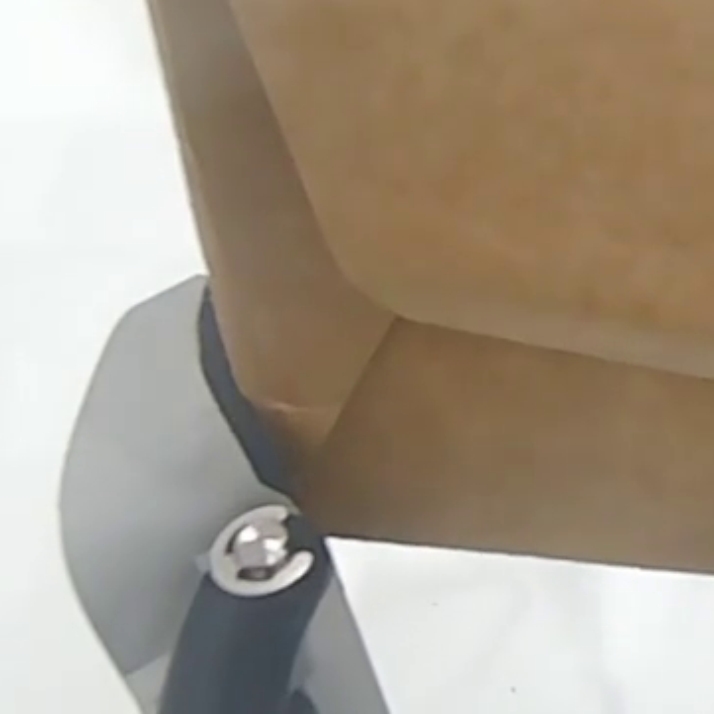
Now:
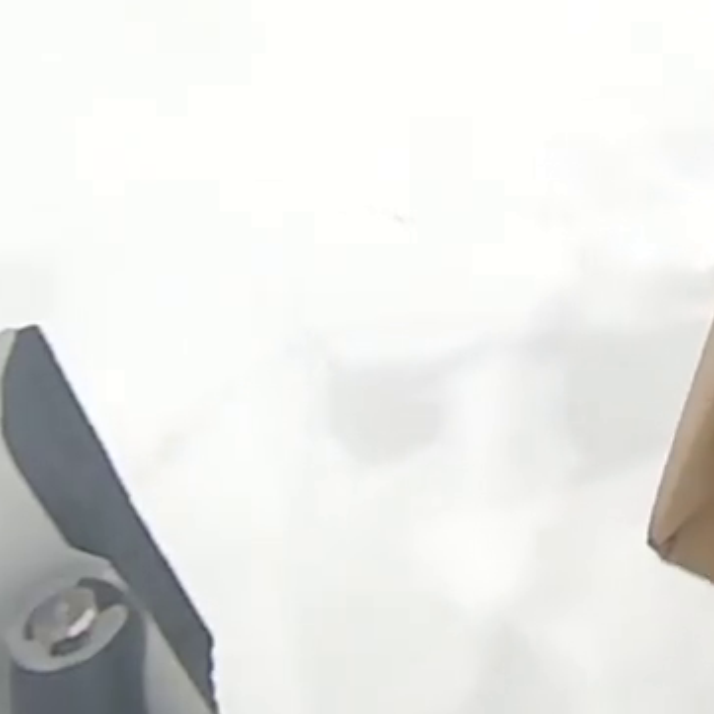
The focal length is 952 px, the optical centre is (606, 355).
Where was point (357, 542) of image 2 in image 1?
hidden
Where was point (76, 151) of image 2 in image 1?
out of view
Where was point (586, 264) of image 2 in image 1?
hidden
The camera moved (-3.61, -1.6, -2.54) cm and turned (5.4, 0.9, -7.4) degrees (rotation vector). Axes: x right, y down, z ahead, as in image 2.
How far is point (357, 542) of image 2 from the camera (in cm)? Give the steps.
Match in image 1: hidden, so can't triangulate
Depth ~ 33.2 cm
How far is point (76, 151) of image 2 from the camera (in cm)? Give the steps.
Match in image 1: out of view, so can't triangulate
Depth ~ 38.3 cm
